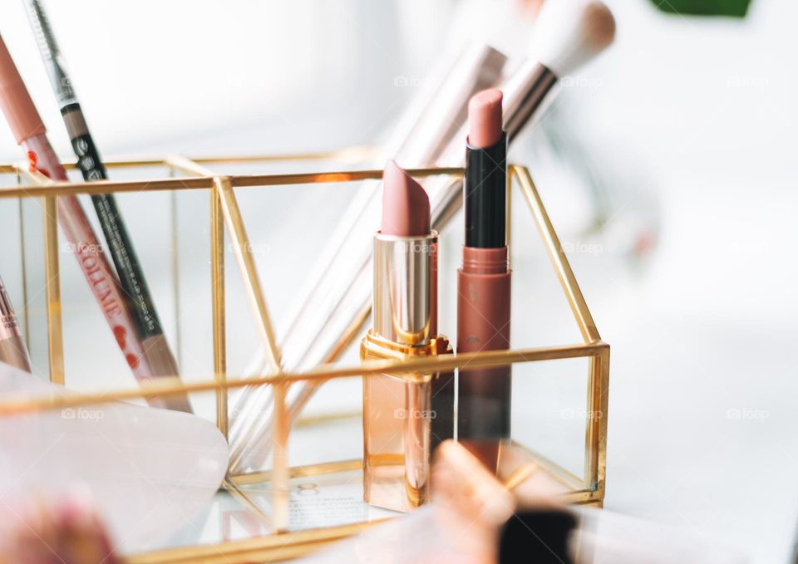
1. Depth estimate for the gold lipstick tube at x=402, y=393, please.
roughly 0.335 meters
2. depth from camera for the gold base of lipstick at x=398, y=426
roughly 0.338 meters
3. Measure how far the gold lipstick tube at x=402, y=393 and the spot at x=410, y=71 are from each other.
roughly 0.182 meters
